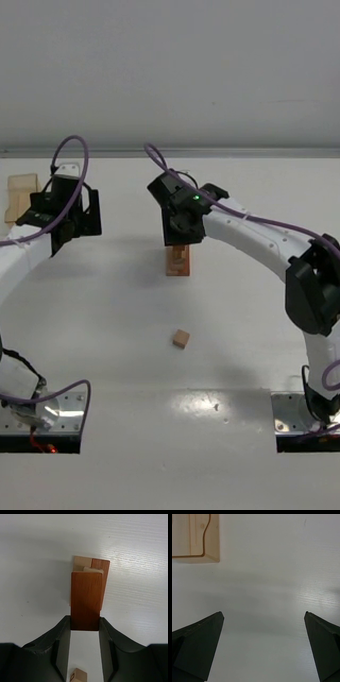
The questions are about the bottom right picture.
The forward offset of the pale wooden tray at <189, 536> from the gripper's fingertips along the tool axis is 20 centimetres.
The side of the gripper that the pale wooden tray at <189, 536> is on is the left.
